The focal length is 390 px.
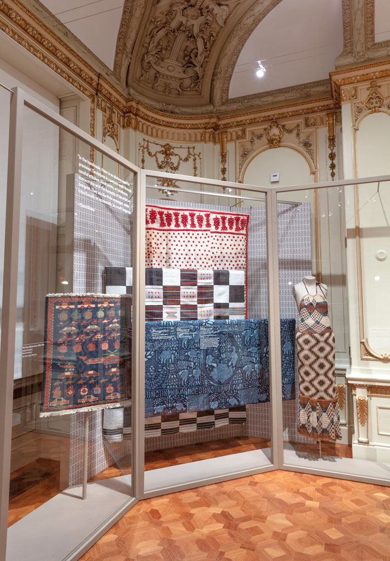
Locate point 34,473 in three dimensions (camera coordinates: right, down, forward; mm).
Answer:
(-719, 863, 1746)

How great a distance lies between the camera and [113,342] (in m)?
2.28

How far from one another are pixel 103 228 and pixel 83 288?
0.42 metres

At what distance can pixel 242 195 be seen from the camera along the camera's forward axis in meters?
3.05

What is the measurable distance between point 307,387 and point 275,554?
48.6 inches

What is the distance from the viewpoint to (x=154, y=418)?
2791 millimetres

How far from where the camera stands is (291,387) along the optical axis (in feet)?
9.99

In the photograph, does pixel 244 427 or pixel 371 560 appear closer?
pixel 371 560

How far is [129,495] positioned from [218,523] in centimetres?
59

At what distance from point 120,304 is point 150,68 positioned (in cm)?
292

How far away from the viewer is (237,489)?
2662mm

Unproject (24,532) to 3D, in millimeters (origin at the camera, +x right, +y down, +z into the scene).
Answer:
(-740, 1099, 1697)

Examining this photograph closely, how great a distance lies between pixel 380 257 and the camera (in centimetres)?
301

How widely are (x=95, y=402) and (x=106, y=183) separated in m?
1.24

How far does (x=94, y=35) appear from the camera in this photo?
11.3 ft

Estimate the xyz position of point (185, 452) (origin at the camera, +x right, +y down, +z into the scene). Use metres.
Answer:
(-0.08, 1.38, 3.12)

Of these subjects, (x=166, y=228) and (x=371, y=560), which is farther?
(x=166, y=228)

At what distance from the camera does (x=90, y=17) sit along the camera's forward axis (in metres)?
3.30

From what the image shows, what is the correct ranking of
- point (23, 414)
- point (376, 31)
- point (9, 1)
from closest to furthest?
point (23, 414)
point (9, 1)
point (376, 31)

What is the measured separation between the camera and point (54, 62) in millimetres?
3186

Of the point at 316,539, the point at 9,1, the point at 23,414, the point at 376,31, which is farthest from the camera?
the point at 376,31

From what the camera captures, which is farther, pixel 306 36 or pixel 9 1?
pixel 306 36

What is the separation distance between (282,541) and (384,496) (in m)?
0.94
